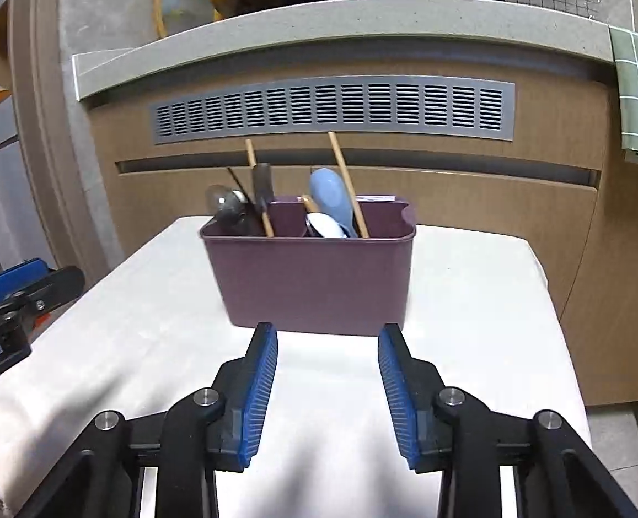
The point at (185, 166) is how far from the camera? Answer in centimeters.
57.0 cm, roughly.
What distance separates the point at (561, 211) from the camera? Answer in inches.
Estimated at 15.7 in.
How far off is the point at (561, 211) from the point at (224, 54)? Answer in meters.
0.546 m
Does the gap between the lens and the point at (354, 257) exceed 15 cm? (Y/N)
Y
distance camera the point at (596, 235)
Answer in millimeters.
Maybe 391 mm.
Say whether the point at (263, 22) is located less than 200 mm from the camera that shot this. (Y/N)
N
